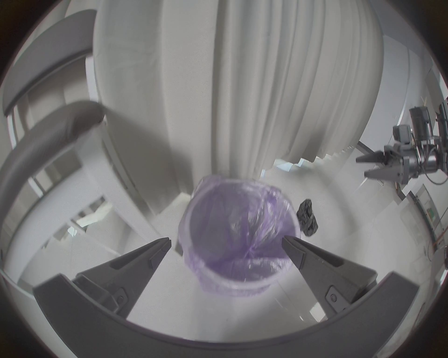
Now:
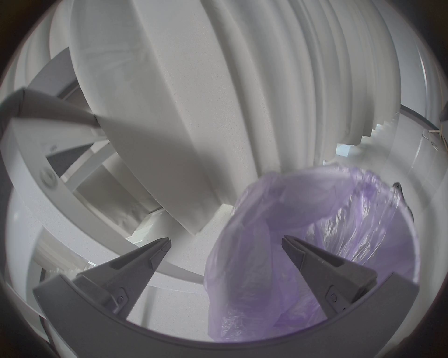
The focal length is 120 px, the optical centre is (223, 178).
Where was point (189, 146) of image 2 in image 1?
[166, 143]
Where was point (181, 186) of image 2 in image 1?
[154, 173]
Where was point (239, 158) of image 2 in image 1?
[201, 161]
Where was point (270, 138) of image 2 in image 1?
[226, 150]
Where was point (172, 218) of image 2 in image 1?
[135, 200]
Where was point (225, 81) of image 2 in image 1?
[205, 110]
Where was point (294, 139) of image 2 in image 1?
[243, 155]
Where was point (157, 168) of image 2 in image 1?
[140, 157]
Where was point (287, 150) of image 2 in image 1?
[236, 161]
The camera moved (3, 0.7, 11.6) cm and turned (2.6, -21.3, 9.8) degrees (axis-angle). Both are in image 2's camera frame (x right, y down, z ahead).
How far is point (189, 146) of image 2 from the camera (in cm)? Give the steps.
In image 1: (166, 143)
Lens distortion: too large to triangulate
Estimated depth ≈ 29.9 cm
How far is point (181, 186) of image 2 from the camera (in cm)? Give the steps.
In image 1: (154, 173)
Lens distortion: too large to triangulate
Estimated depth ≈ 31.1 cm
